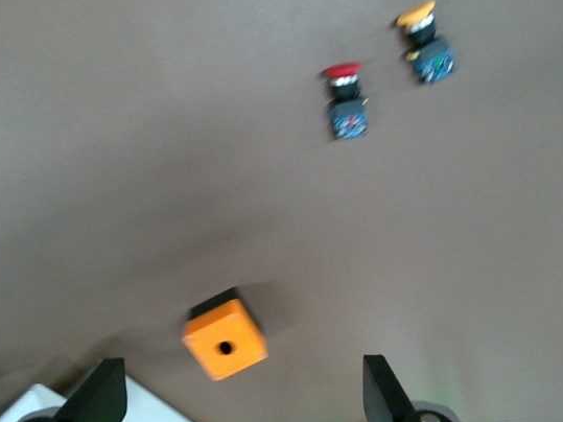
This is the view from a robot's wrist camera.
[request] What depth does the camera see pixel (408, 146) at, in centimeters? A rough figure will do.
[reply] 49 centimeters.
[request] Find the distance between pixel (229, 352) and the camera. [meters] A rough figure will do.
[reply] 0.49 meters.
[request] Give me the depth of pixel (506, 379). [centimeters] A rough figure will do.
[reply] 64 centimeters.
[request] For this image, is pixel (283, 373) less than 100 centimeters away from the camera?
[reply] Yes.
